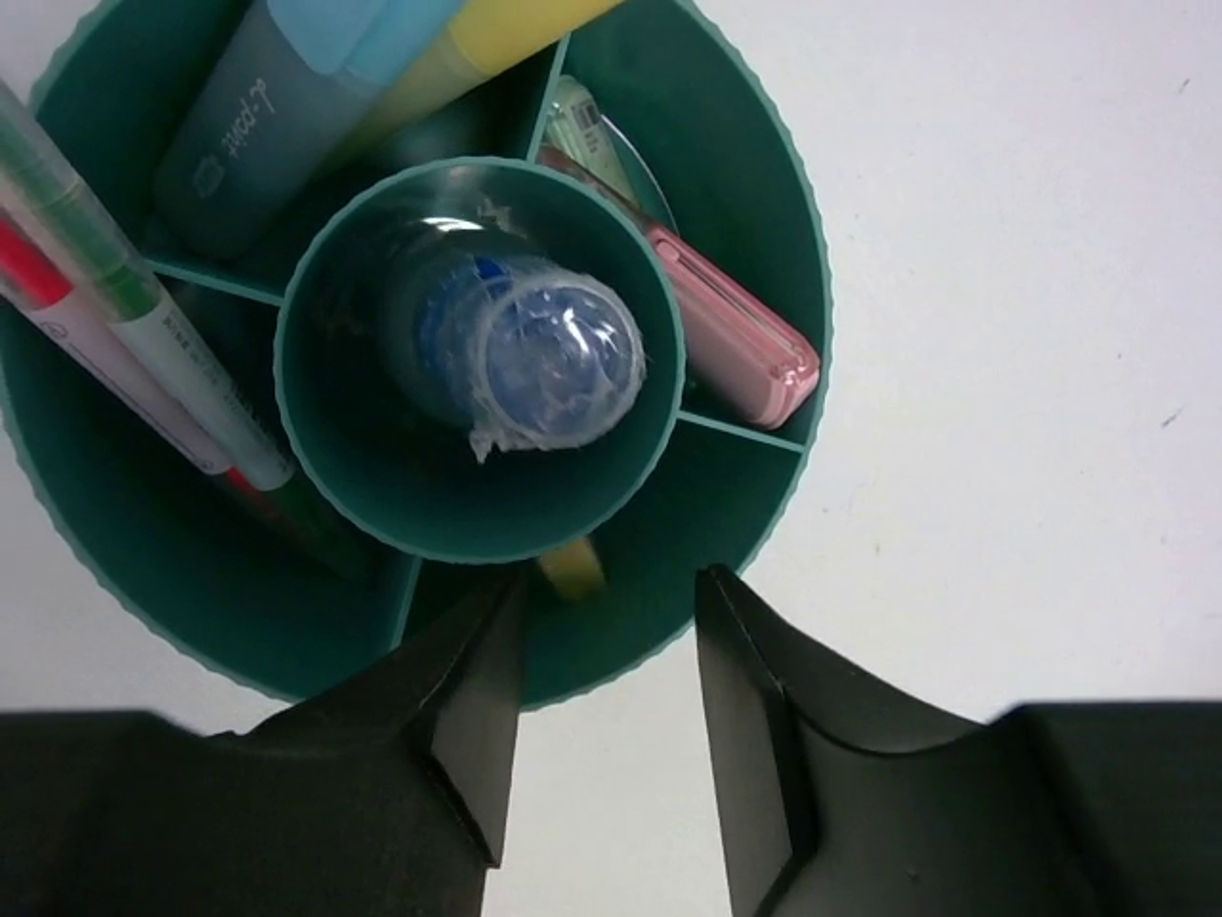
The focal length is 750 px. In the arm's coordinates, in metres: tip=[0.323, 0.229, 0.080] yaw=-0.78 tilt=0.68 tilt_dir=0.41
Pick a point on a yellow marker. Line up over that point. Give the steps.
Yellow marker: pixel (569, 568)
Spot straight below the gripper: (573, 530)
Offset right in the picture ≈ -0.001 m
Offset up in the picture ≈ -0.010 m
Picture right, in the arm's axes = (cos(yaw), sin(yaw)) = (cos(-0.78), sin(-0.78)) = (0.711, -0.703)
Picture up, in the arm's axes = (-sin(yaw), cos(yaw)) = (0.703, 0.711)
Move = offset right * picture right + offset up * picture up = -0.001 * (0.711, -0.703) + (-0.010) * (0.703, 0.711) = (-0.008, -0.006) m
Target = tip + move = (0.323, 0.229) + (-0.008, -0.006) = (0.315, 0.223) m
Distance to move = sqrt((-0.008)^2 + (-0.006)^2) = 0.010 m
Lined up before moving (within 0.02 m)? 0.010 < 0.02, so yes
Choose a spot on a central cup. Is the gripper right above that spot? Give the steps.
Central cup: pixel (405, 476)
Spot straight below the gripper: (573, 530)
Offset right in the picture ≈ -0.038 m
Offset up in the picture ≈ 0.024 m
Picture right, in the arm's axes = (cos(yaw), sin(yaw)) = (cos(-0.78), sin(-0.78)) = (0.711, -0.703)
Picture up, in the arm's axes = (-sin(yaw), cos(yaw)) = (0.703, 0.711)
Move = offset right * picture right + offset up * picture up = -0.038 * (0.711, -0.703) + 0.024 * (0.703, 0.711) = (-0.010, 0.044) m
Target = tip + move = (0.323, 0.229) + (-0.010, 0.044) = (0.313, 0.273) m
Distance to move = sqrt((-0.010)^2 + 0.044^2) = 0.045 m
Lined up (within 0.02 m)? 0.045 >= 0.02, so no
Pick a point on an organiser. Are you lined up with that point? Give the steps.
Organiser: pixel (231, 597)
Spot straight below the gripper: (573, 530)
Offset right in the picture ≈ -0.073 m
Offset up in the picture ≈ -0.005 m
Picture right, in the arm's axes = (cos(yaw), sin(yaw)) = (cos(-0.78), sin(-0.78)) = (0.711, -0.703)
Picture up, in the arm's axes = (-sin(yaw), cos(yaw)) = (0.703, 0.711)
Move = offset right * picture right + offset up * picture up = -0.073 * (0.711, -0.703) + (-0.005) * (0.703, 0.711) = (-0.055, 0.048) m
Target = tip + move = (0.323, 0.229) + (-0.055, 0.048) = (0.268, 0.277) m
Distance to move = sqrt((-0.055)^2 + 0.048^2) = 0.073 m
Lined up (within 0.02 m)? 0.073 >= 0.02, so no
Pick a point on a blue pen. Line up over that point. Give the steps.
Blue pen: pixel (302, 71)
Spot straight below the gripper: (573, 530)
Offset right in the picture ≈ -0.050 m
Offset up in the picture ≈ 0.090 m
Picture right, in the arm's axes = (cos(yaw), sin(yaw)) = (cos(-0.78), sin(-0.78)) = (0.711, -0.703)
Picture up, in the arm's axes = (-sin(yaw), cos(yaw)) = (0.703, 0.711)
Move = offset right * picture right + offset up * picture up = -0.050 * (0.711, -0.703) + 0.090 * (0.703, 0.711) = (0.028, 0.099) m
Target = tip + move = (0.323, 0.229) + (0.028, 0.099) = (0.351, 0.328) m
Distance to move = sqrt(0.028^2 + 0.099^2) = 0.103 m
Lined up before moving (within 0.02 m)? 0.103 >= 0.02, so no
